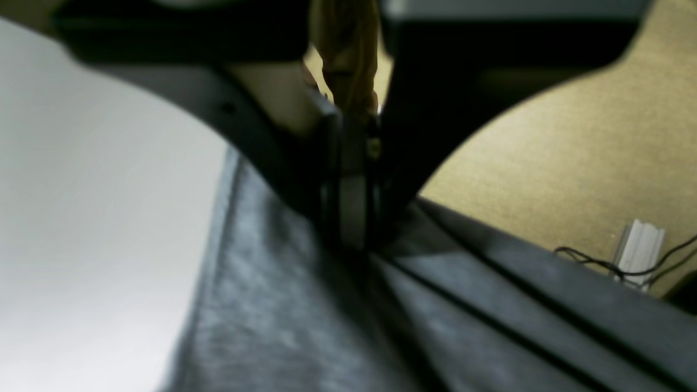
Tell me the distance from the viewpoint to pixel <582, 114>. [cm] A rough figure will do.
~100 centimeters.
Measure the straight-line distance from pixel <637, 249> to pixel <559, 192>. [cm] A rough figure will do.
~21 centimeters.
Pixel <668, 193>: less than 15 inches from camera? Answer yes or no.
No.
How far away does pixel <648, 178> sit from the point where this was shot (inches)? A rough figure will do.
~35 inches.
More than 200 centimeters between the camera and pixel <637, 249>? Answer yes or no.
No.
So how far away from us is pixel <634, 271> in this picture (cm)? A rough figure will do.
~75 centimeters.
